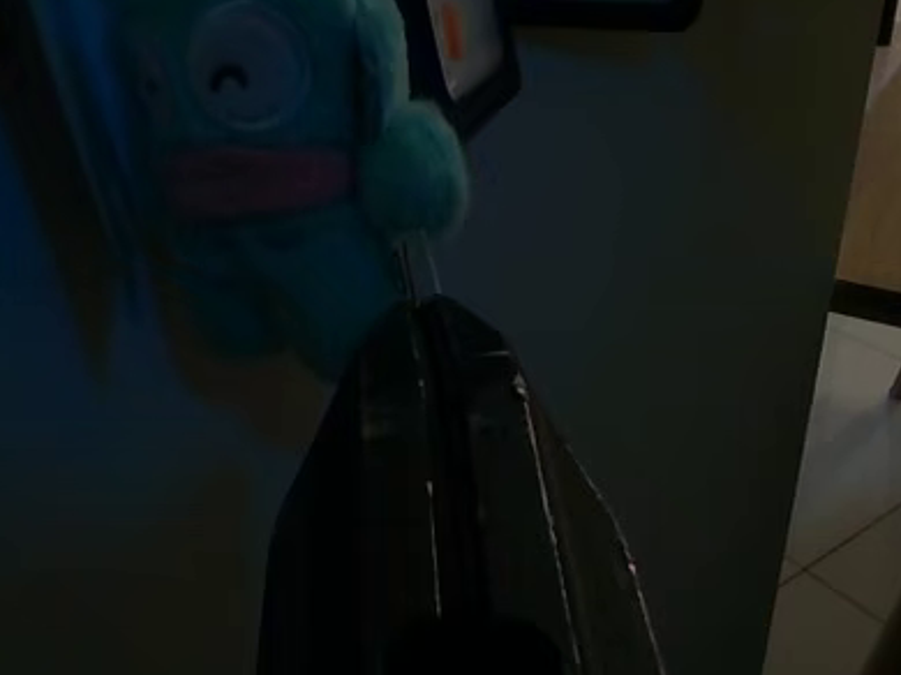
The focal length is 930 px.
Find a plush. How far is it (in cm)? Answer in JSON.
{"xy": [271, 137], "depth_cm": 17.4}
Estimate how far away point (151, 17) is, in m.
0.177
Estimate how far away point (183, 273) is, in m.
0.195
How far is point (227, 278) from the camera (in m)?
0.188
